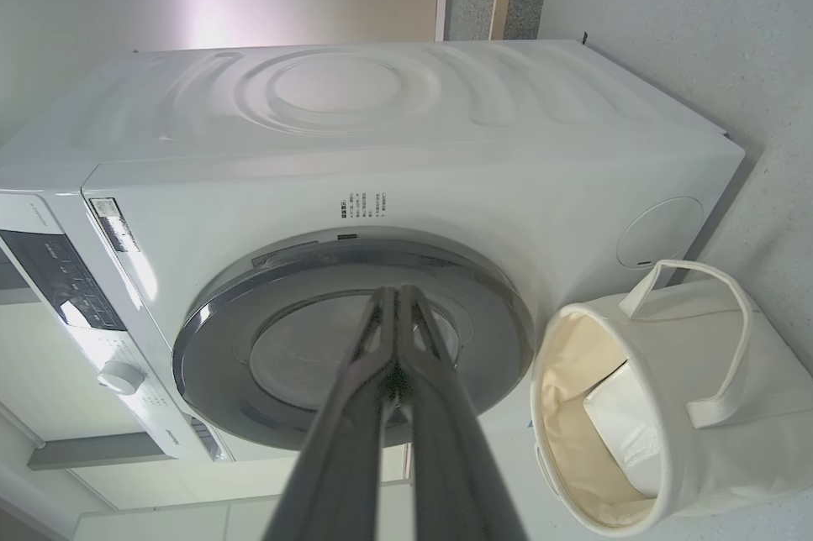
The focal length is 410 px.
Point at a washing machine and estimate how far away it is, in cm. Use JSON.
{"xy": [238, 185], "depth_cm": 39.3}
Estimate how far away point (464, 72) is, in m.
0.618
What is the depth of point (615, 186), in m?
0.456
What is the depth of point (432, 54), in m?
0.684
